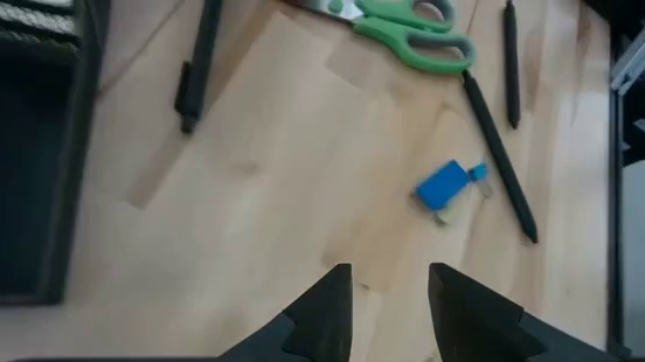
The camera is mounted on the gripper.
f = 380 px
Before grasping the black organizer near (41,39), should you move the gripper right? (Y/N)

N

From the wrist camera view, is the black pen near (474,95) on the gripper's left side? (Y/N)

N

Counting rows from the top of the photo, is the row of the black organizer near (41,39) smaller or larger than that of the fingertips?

smaller

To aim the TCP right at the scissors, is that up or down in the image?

up

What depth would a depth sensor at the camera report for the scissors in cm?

27.8

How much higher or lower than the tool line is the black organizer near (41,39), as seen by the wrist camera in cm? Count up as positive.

7.0

